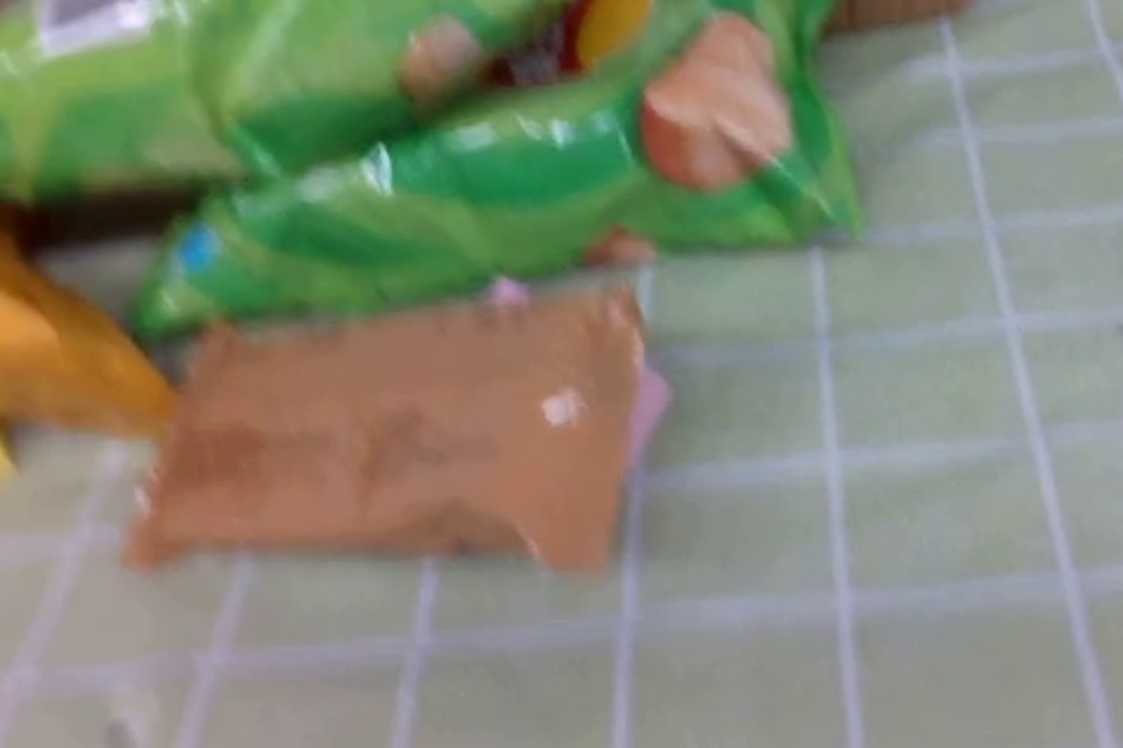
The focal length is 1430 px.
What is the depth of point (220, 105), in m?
0.372
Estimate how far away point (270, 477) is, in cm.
33.1
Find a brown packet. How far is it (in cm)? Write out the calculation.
Position in the image: (392, 432)
Edge pixels: (385, 549), (386, 318)
Size in the image = √((386 - 385)² + (549 - 318)²) = 231 px
True size ≈ 5.4 cm
Depth = focal length · true size / size in the image = 1430 · 5.4 / 231 = 33.4 cm
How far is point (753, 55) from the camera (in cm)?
38.9
